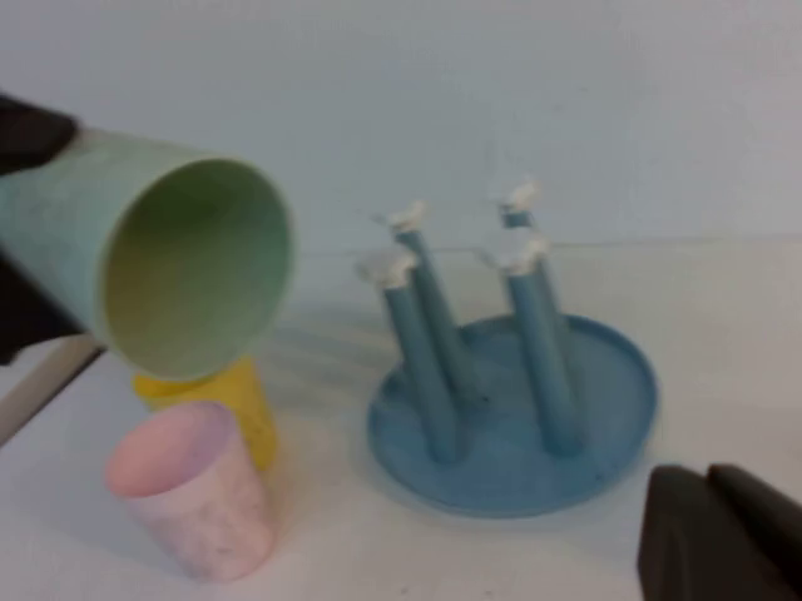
Query: Plotting raw top-origin pixel (x, y) centers on a standard y-up chart, which point sits nearer the chart's bottom, the yellow cup @ <234, 387> or the pink cup @ <218, 520>?
Result: the yellow cup
Query: Where would the pink cup @ <218, 520> land, bottom or top, once the image is given a quarter-turn counterclockwise?
Result: bottom
Query: If air were blown at the pink cup @ <218, 520> from the outside inward toward the photo's middle, which way would the pink cup @ <218, 520> be pushed, right or left?
Result: right
Query: Reading the photo row by row from the bottom, which of the pink cup @ <218, 520> or the yellow cup @ <234, 387> would you reach first?
Result: the pink cup
